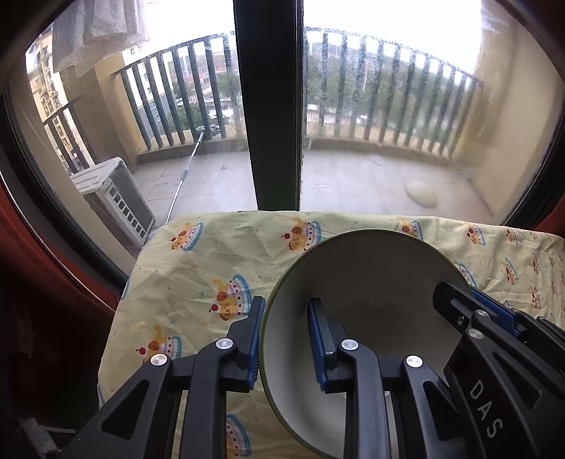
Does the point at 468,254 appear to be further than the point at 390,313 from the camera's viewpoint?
Yes

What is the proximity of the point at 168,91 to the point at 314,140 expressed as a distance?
180.8 centimetres

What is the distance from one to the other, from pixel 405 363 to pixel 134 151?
240.0 centimetres

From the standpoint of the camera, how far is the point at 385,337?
123 millimetres

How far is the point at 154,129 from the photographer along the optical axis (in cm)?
159.1

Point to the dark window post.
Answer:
(272,106)

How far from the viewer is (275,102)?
0.238 m

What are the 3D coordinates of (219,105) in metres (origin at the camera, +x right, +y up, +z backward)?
(-0.524, 1.151, -1.432)

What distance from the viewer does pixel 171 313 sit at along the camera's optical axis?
0.157 m

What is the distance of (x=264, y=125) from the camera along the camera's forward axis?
0.871ft

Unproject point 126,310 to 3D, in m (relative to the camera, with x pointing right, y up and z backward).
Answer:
(-0.137, -0.055, -0.146)

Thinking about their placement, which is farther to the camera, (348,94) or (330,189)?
(330,189)

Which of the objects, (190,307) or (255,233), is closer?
(190,307)

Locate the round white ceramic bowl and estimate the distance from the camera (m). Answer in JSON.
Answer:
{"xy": [371, 282], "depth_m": 0.126}

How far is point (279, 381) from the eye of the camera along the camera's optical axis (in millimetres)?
85

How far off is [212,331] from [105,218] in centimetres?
114.4

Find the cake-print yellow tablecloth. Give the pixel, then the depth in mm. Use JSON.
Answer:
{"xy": [219, 254], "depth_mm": 194}

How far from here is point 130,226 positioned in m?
1.038

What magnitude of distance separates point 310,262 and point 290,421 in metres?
0.080

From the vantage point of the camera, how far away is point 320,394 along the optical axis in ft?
0.317
